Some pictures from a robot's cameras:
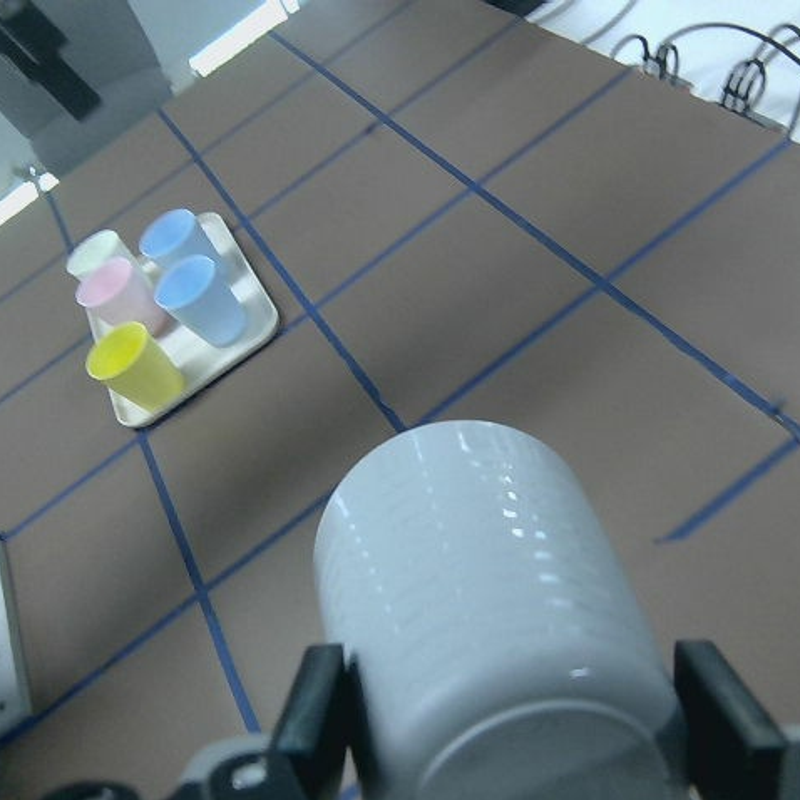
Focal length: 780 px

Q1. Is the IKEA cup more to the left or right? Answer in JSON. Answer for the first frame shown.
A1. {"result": "left"}

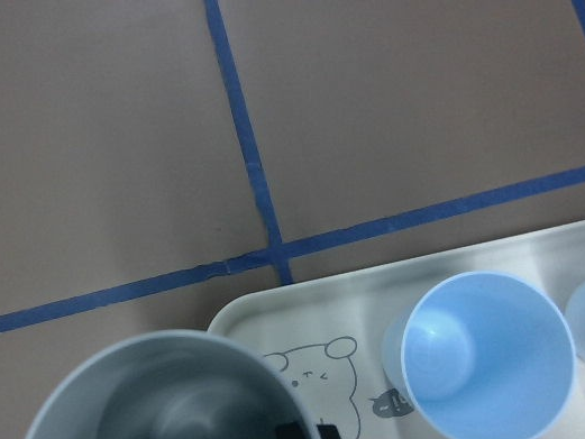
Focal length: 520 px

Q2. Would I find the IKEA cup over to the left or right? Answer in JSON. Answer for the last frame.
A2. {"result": "right"}

